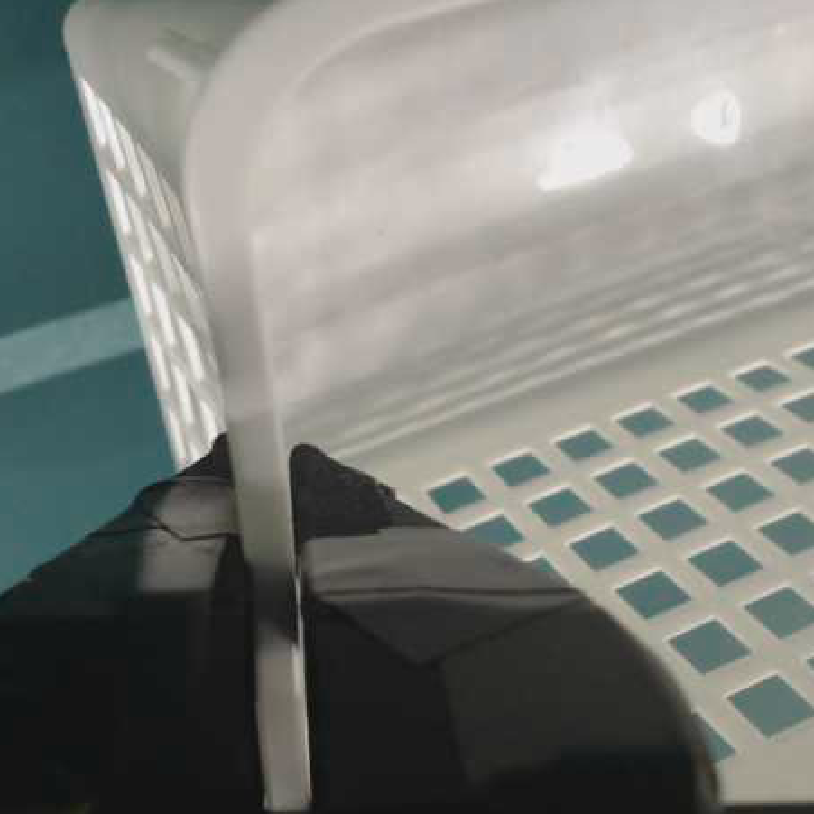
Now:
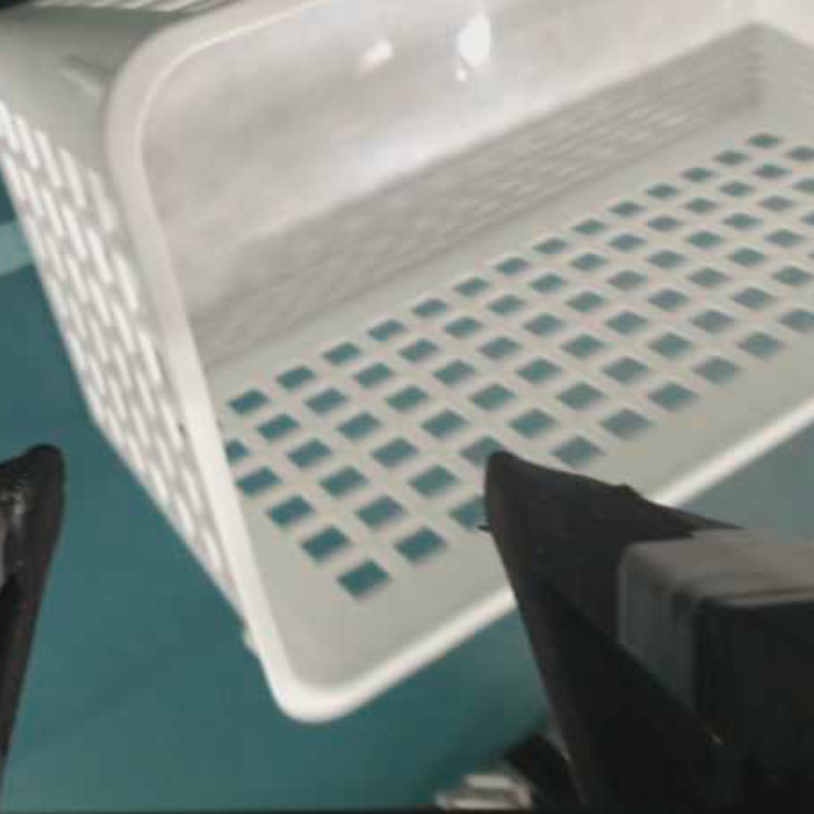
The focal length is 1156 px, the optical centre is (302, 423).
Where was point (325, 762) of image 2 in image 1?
out of view
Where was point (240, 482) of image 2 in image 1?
hidden
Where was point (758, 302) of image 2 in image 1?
out of view
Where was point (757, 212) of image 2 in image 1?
out of view
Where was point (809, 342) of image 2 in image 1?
out of view
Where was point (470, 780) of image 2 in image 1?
out of view
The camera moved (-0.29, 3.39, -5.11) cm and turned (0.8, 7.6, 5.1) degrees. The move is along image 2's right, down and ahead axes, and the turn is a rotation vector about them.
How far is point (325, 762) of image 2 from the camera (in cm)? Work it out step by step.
Match in image 1: out of view, so can't triangulate
Depth by eye ≈ 44.1 cm
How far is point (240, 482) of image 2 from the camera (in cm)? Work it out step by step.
Match in image 1: hidden, so can't triangulate
Depth by eye ≈ 30.0 cm
